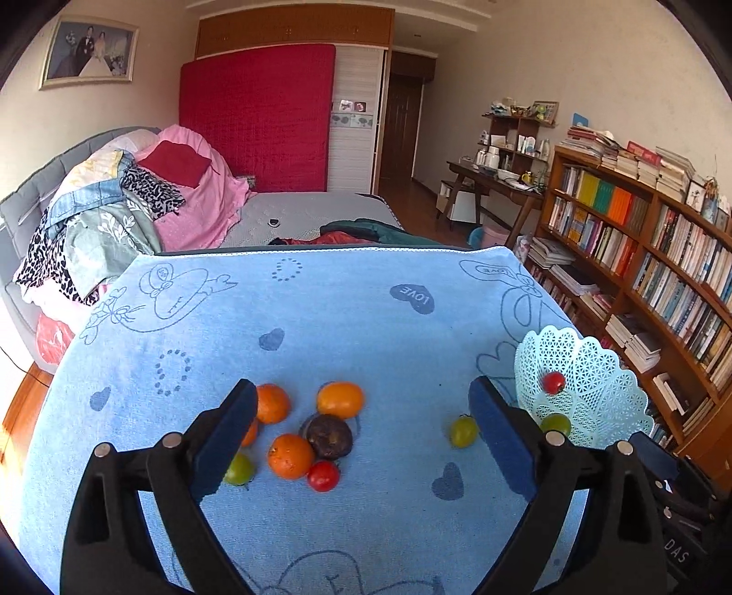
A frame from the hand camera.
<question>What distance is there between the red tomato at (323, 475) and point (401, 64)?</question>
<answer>5.292 m.</answer>
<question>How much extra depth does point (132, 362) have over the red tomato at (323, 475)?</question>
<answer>0.063 m.</answer>
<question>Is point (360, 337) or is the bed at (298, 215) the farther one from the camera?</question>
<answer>The bed at (298, 215).</answer>
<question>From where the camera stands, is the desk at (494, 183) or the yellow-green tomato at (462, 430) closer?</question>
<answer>The yellow-green tomato.</answer>
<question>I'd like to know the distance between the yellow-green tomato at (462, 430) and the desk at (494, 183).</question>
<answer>1.970 m.</answer>
